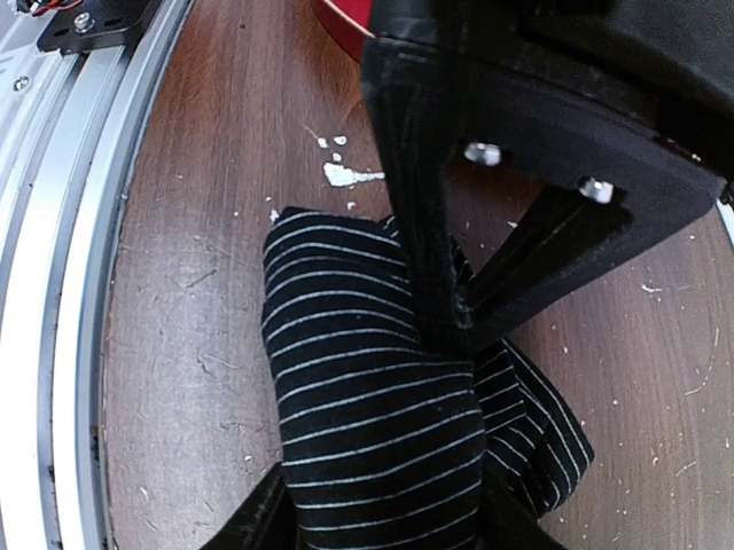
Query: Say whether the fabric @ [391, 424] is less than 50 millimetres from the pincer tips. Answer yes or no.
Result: yes
